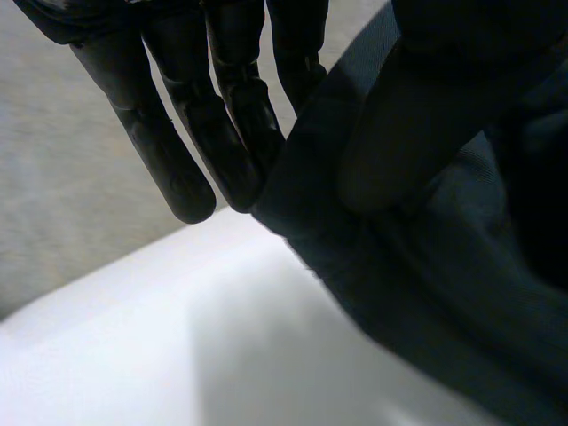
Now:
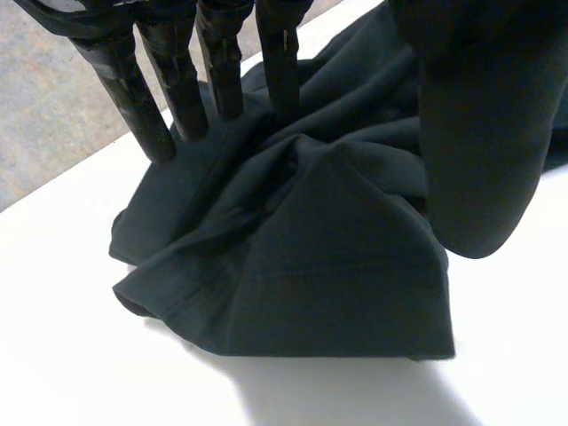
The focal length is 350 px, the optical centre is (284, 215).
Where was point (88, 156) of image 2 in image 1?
[150, 241]
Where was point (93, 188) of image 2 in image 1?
[149, 296]
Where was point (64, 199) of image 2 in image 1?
[107, 304]
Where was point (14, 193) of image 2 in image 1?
[51, 280]
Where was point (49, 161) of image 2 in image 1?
[101, 244]
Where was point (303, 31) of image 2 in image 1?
hidden
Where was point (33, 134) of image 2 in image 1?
[90, 210]
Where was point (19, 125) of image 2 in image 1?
[76, 198]
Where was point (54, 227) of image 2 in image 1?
[83, 354]
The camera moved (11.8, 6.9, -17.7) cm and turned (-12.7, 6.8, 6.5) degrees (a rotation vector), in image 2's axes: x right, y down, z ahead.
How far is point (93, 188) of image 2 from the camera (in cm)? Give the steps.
Same point in image 1: (149, 296)
Lens distortion: small
With the camera's turn undone = (149, 296) rotated by (12.7, -6.8, -6.5) degrees = (110, 237)
Shift in y = 237 - 188 = 49 px
Pixels from centre = 237 - 215 = 22 px
Depth = (focal length × move down - pixels from centre × move ahead) / shift = (350 × 6.9 - 22 × (-17.7)) / 49 = (2415 - (-389.4)) / 49 = 2804.4 / 49 = 57.2 cm
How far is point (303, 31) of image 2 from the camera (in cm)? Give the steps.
Same point in image 1: hidden, so can't triangulate
Depth ≈ 71.1 cm
